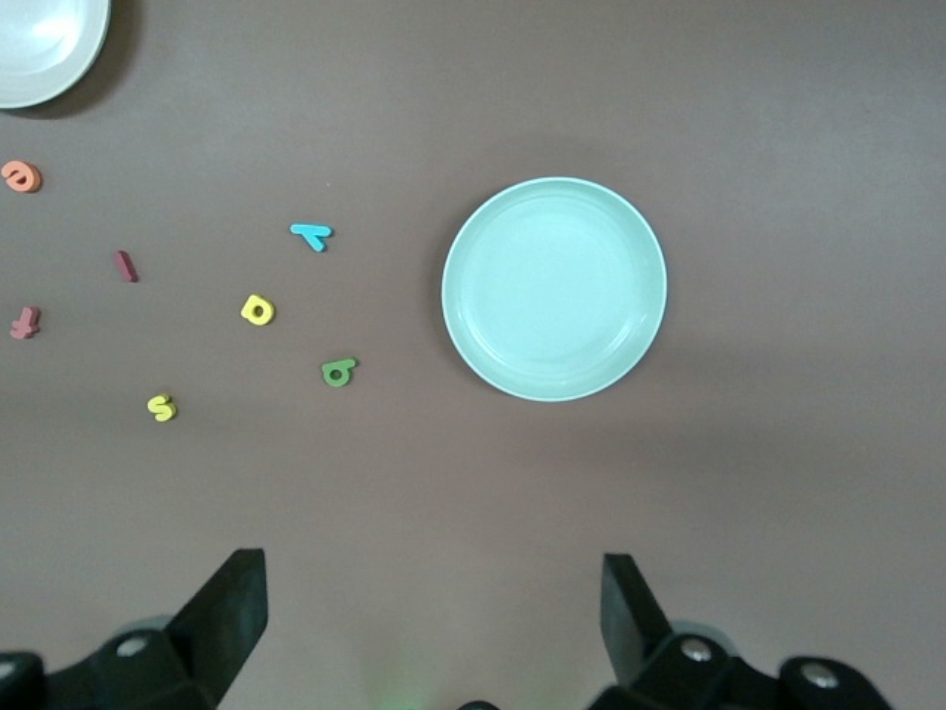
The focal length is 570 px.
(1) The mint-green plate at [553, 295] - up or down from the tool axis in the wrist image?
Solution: up
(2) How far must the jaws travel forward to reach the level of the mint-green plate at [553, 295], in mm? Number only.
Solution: 373
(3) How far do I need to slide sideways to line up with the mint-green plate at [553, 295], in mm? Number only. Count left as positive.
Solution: -85
